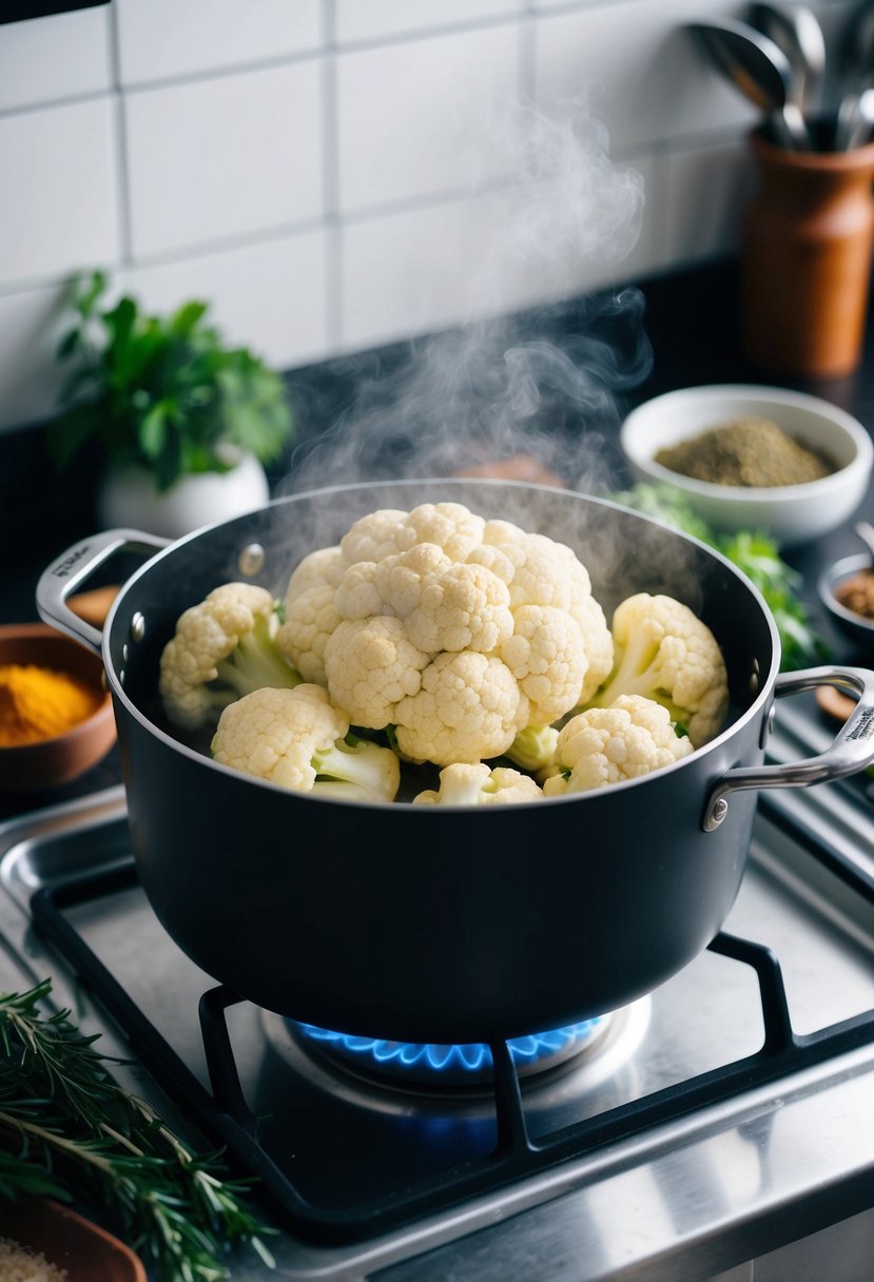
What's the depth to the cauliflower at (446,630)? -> 91.9cm
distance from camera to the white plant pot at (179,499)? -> 125.6cm
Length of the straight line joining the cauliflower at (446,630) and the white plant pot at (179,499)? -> 37.0cm
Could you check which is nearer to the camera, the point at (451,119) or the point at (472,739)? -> the point at (472,739)
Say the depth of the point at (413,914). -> 86.0cm
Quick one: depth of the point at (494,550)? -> 94.3cm
